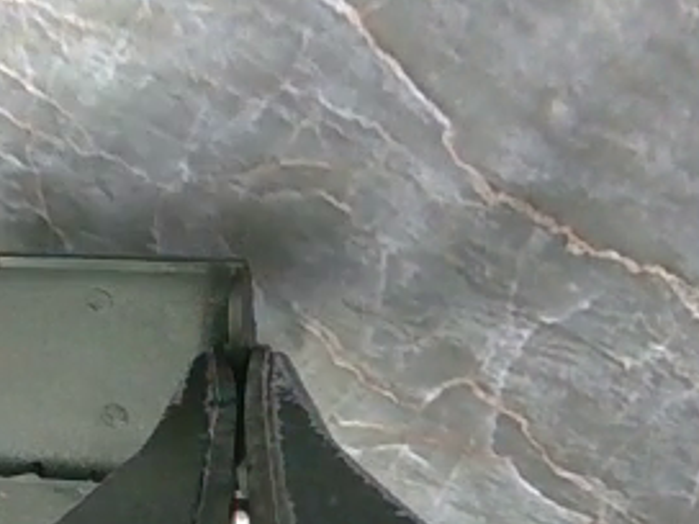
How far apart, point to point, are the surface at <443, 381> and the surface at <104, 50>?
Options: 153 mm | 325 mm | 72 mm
72 mm
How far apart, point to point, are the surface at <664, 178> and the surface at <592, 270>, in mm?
17 mm
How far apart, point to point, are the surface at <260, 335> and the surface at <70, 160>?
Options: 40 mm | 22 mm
40 mm
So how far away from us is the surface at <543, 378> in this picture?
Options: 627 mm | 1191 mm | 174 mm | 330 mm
174 mm
